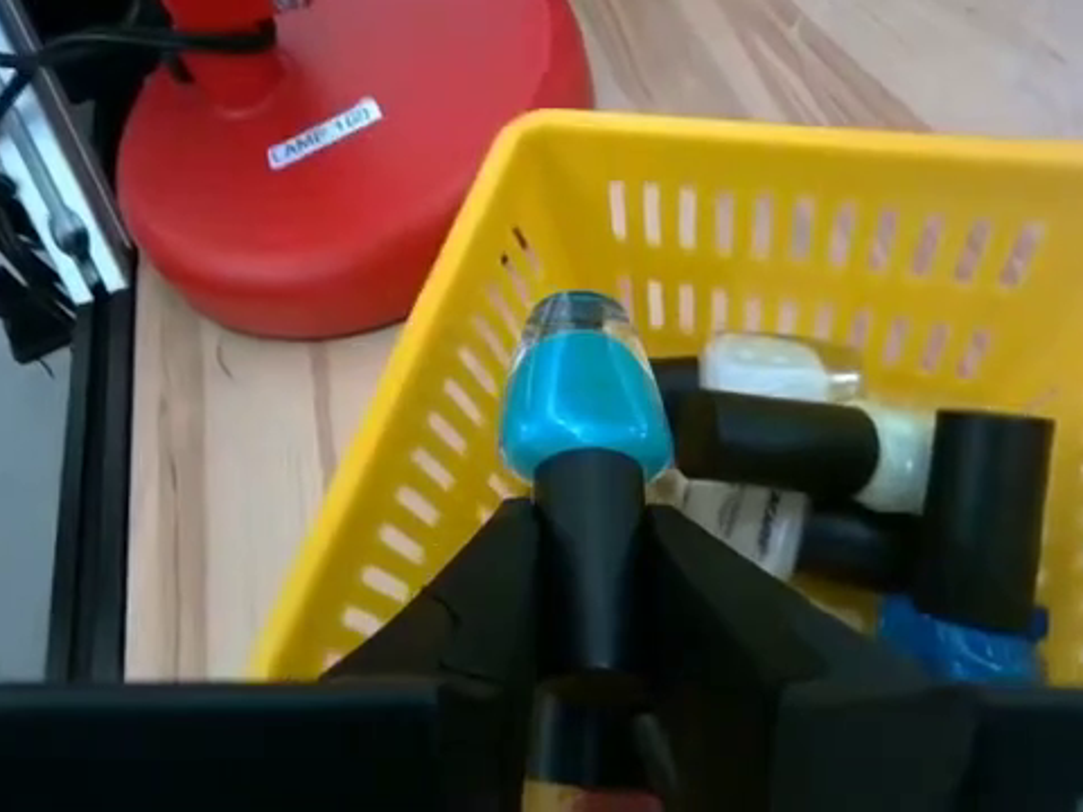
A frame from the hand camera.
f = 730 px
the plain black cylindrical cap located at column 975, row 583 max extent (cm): 3
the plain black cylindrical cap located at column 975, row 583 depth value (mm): 103
